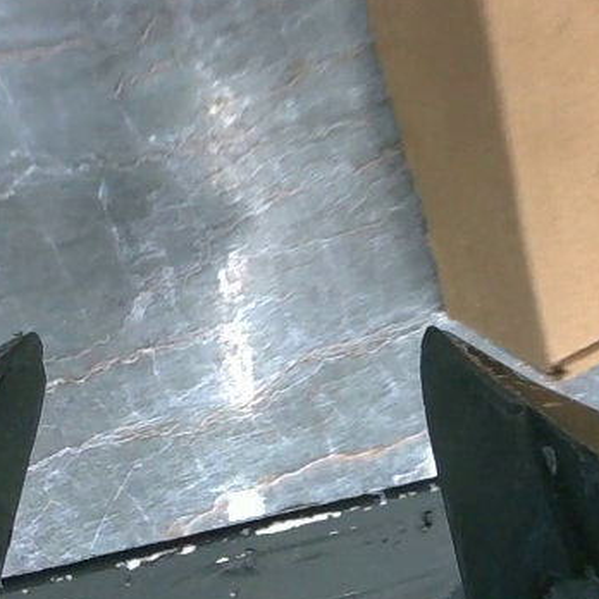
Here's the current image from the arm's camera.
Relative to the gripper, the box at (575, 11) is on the right.
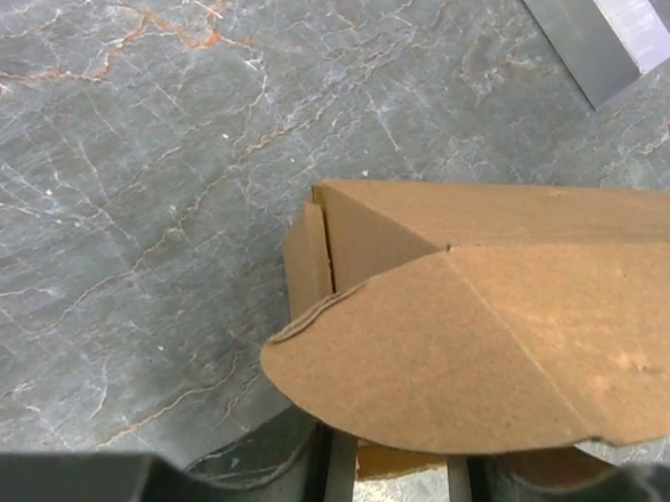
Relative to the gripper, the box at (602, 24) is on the right.
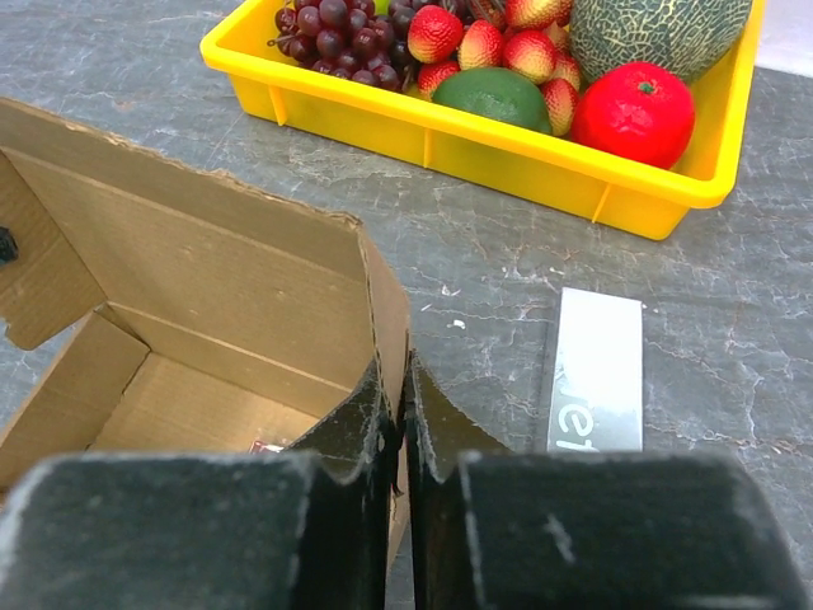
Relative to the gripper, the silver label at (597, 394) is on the right.
